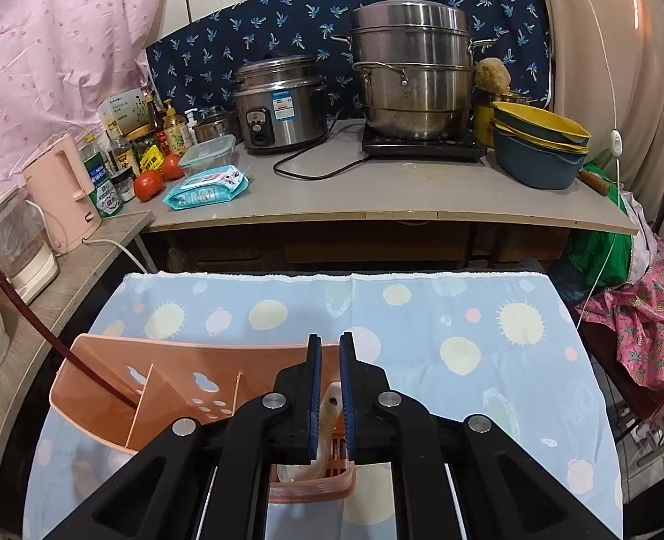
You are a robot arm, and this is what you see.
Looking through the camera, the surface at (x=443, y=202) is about 451 millimeters away.
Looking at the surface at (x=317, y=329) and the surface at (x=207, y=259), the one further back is the surface at (x=207, y=259).
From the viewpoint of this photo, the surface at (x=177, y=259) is 709 millimeters away.
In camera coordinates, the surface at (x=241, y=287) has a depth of 376 millimeters.
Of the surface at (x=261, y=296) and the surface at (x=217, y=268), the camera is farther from the surface at (x=217, y=268).
